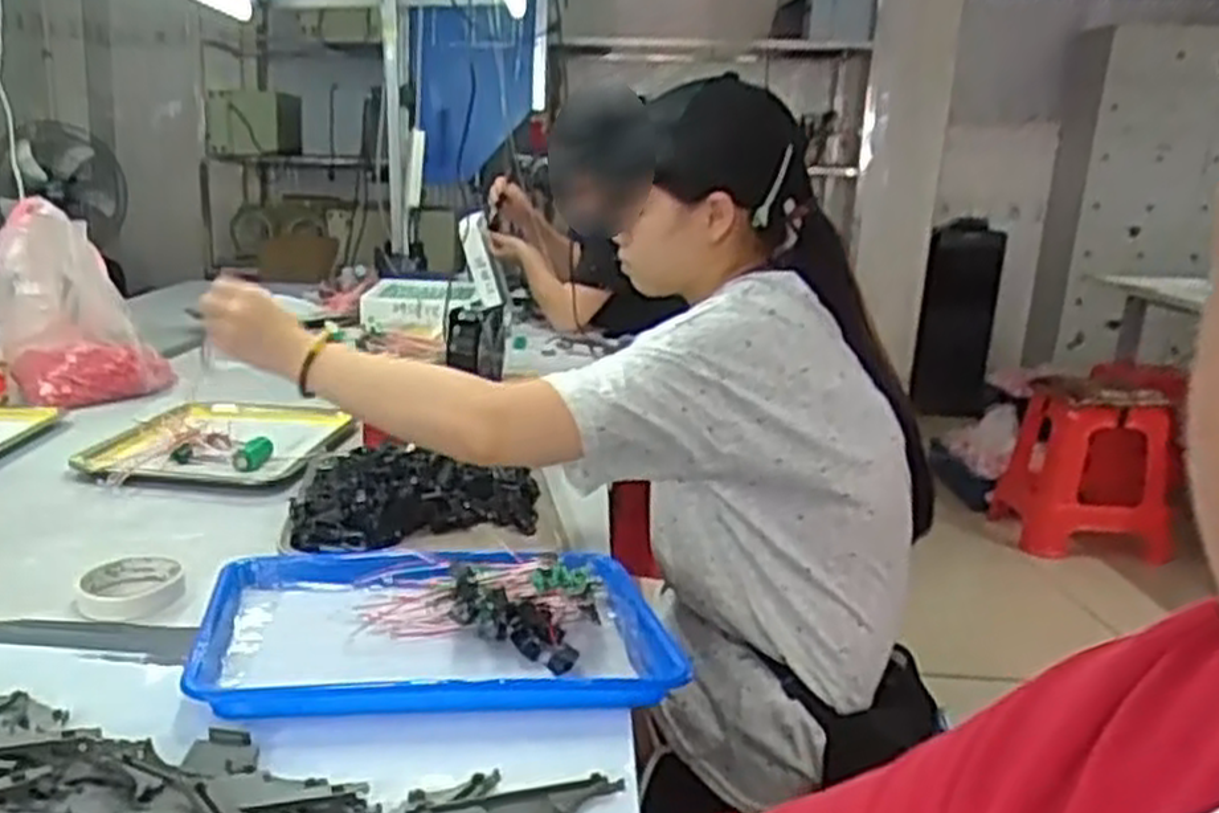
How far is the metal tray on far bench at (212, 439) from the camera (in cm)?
128.4
